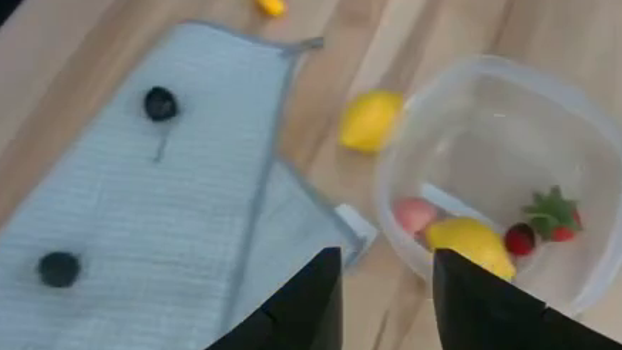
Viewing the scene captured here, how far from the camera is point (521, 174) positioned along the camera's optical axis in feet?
1.125

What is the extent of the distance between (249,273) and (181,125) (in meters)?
0.121

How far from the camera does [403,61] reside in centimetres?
38.2

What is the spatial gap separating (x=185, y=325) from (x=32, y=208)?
0.432 feet

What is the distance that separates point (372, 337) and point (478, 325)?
23.9 cm

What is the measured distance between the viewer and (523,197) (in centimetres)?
33.6

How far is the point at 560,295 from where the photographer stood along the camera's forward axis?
1.020ft

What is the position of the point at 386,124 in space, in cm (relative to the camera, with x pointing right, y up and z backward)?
(5.3, 3.5, -32.0)

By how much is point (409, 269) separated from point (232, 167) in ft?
0.477

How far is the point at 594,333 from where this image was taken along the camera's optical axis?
0.208 ft

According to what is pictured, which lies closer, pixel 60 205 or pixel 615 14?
pixel 60 205

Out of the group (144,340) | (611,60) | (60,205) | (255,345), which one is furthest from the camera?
(611,60)

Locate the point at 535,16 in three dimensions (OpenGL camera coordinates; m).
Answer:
(0.202, 0.143, -0.401)

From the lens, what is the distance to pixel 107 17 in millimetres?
394

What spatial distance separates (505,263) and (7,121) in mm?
365

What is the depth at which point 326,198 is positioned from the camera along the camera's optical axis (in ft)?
1.105

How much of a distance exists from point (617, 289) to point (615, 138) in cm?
10.9

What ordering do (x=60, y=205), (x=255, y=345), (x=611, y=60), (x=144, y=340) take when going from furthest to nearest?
(x=611, y=60), (x=60, y=205), (x=144, y=340), (x=255, y=345)

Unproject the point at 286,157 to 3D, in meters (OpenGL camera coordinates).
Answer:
(-0.017, 0.013, -0.350)

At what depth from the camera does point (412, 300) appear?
31.1cm

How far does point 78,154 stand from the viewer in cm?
34.1

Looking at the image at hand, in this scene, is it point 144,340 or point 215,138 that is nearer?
point 144,340

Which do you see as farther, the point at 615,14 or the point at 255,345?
the point at 615,14
